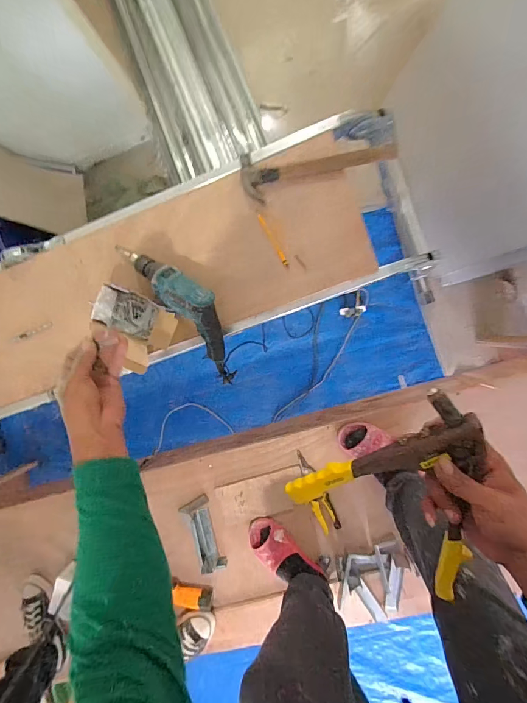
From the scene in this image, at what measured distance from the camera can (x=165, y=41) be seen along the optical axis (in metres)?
1.670

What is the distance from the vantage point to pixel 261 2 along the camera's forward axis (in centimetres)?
165.6

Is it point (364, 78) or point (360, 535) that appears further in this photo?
point (364, 78)

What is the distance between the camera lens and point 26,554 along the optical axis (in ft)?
4.498

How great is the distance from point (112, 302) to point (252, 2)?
69.88 inches

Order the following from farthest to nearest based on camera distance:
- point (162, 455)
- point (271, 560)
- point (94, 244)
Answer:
point (162, 455) > point (271, 560) > point (94, 244)

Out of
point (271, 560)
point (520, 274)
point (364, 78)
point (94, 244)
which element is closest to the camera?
point (94, 244)

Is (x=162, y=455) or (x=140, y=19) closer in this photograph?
(x=162, y=455)

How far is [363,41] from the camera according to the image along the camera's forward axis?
1.615 metres

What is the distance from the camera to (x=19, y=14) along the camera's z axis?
1304 millimetres

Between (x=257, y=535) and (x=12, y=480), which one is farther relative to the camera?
(x=12, y=480)

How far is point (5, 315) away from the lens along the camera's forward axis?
0.868 m

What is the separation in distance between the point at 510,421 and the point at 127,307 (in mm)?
1166

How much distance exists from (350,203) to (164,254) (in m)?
0.415

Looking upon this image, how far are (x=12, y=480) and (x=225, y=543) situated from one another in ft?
4.274

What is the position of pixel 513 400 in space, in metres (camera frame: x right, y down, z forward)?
(0.776, 0.152, 1.115)

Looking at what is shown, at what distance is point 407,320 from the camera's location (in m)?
1.697

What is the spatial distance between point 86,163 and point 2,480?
5.199 ft

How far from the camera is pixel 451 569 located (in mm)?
436

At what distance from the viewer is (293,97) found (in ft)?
6.111

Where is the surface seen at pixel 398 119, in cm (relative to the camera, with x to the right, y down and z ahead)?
(63.3, -108.2, 168.2)

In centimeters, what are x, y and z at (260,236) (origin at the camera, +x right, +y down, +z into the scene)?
(-0.7, -25.0, 78.4)

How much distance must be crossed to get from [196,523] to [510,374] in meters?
1.076
